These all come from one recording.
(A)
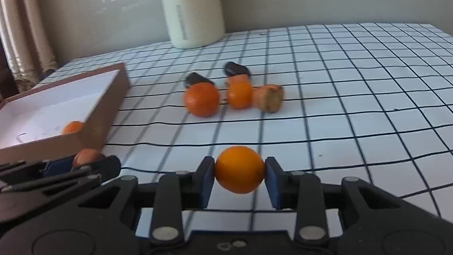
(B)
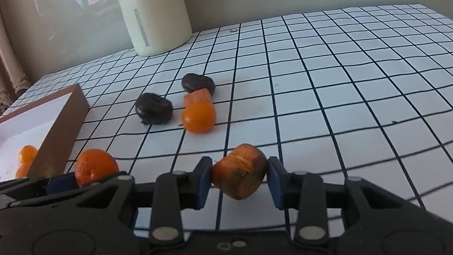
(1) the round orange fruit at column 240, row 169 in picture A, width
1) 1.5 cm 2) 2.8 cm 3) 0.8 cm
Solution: 2) 2.8 cm
